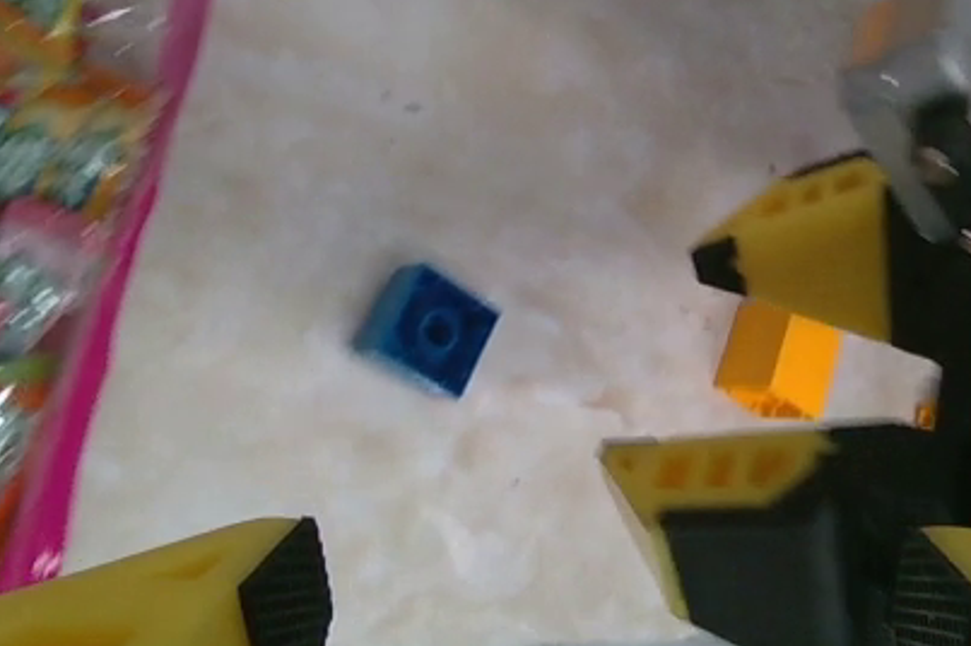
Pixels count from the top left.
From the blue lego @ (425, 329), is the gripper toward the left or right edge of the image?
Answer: right
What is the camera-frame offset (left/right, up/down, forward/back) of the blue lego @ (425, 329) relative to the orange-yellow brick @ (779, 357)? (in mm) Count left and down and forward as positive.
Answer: (+123, -21, -83)
